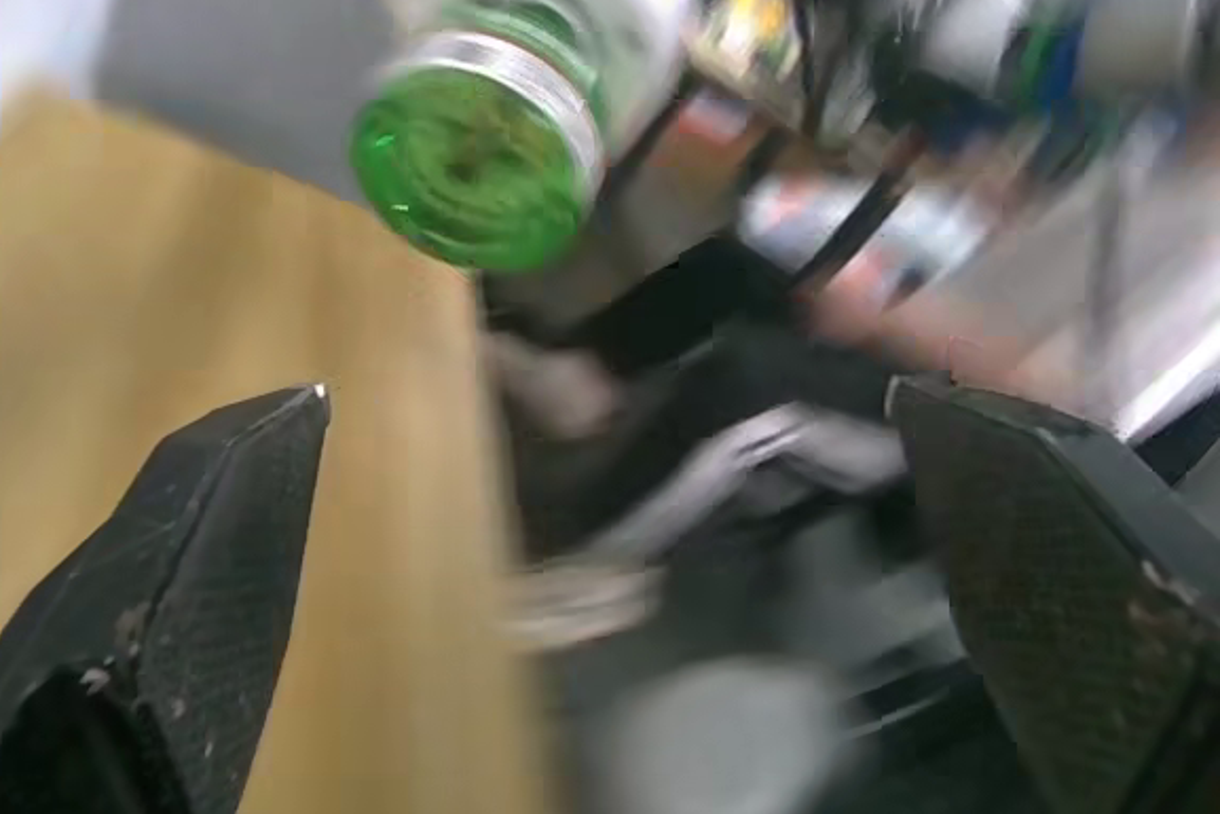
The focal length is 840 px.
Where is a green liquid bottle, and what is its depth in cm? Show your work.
Location: (474, 144)
Edges: (420, 245), (565, 22)
Apparent size = √((565 - 420)² + (245 - 22)²) = 266 px
Actual size ≈ 5.1 cm
Distance = focal length · actual size / apparent size = 840 · 5.1 / 266 = 16.1 cm
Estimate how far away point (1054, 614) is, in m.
0.07
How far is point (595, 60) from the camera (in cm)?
16.5
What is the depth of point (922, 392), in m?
0.10
